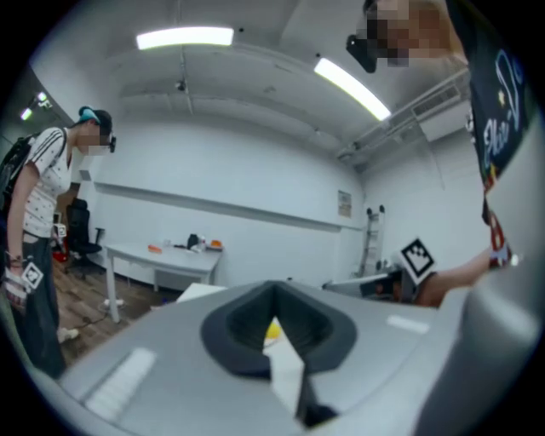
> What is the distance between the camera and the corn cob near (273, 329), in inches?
11.1 inches
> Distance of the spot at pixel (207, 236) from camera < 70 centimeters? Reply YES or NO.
NO
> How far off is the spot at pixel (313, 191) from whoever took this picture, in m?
2.305 meters
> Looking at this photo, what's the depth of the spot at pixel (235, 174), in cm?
187.3 centimeters
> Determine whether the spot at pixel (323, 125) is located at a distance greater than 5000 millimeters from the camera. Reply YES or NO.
NO
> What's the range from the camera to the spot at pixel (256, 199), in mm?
1938 millimeters
